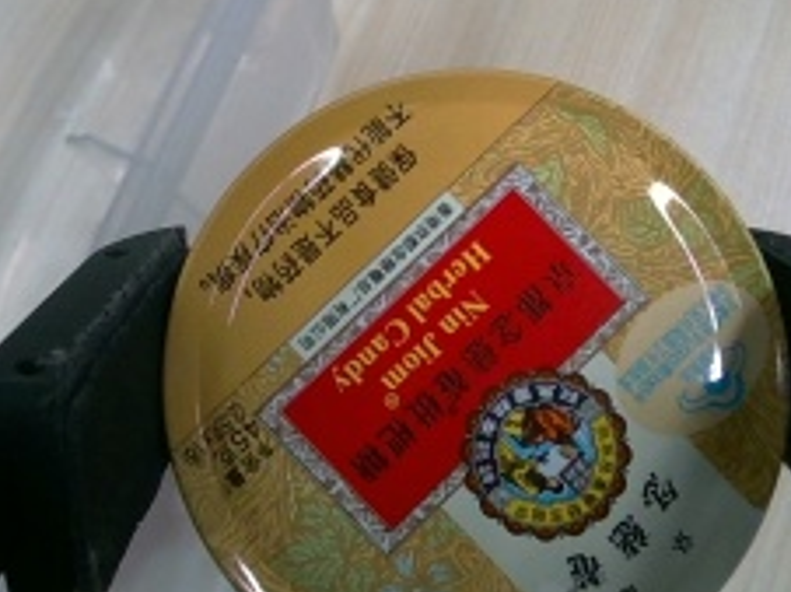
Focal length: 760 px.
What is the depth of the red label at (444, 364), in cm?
7.9
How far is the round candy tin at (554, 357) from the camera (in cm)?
8.1
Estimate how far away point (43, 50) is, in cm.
23.9
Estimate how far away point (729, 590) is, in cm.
21.2
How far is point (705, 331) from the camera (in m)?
0.08
